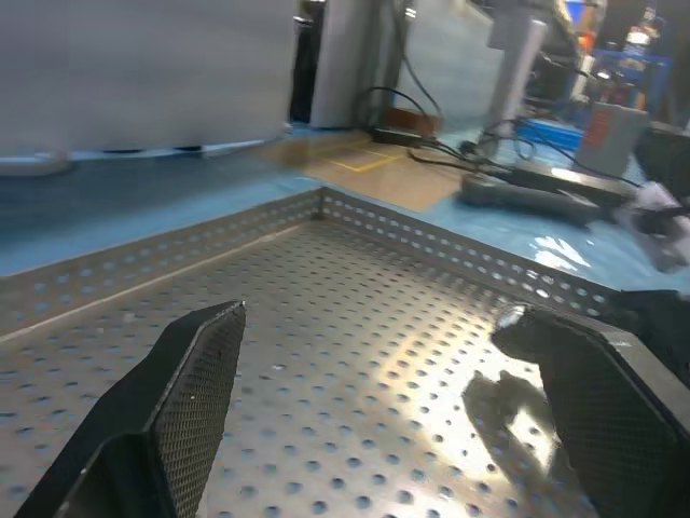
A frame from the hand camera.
- Give me the range from the camera to the surface at column 422, row 358. Answer in cm.
- 29.7 cm
- Give me the range from the camera to the surface at column 426, row 191. Answer in cm.
- 67.9 cm
- Give me the range from the camera to the surface at column 228, row 298. Answer in cm.
- 32.4 cm
- Give me the range from the camera to the surface at column 569, row 162. Answer in cm.
- 109.1 cm
- Give me the range from the camera to the surface at column 254, row 286. Answer in cm.
- 34.5 cm
